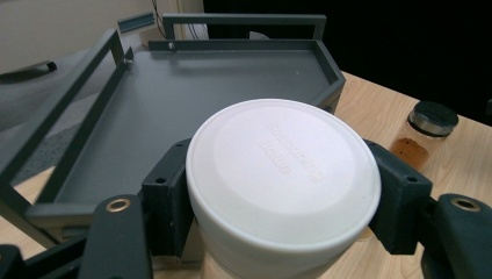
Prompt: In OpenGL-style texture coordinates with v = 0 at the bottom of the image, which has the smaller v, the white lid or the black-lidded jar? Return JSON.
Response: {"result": "the white lid"}

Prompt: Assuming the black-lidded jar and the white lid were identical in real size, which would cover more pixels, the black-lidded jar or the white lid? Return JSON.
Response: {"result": "the white lid"}

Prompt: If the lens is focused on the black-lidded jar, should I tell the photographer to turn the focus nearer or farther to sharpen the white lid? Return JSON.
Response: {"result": "nearer"}

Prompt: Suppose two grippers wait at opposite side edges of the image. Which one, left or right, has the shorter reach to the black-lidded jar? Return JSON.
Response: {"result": "right"}

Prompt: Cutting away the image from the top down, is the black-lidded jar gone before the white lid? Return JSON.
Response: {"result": "yes"}

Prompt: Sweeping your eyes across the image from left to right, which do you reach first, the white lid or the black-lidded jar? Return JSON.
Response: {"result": "the white lid"}

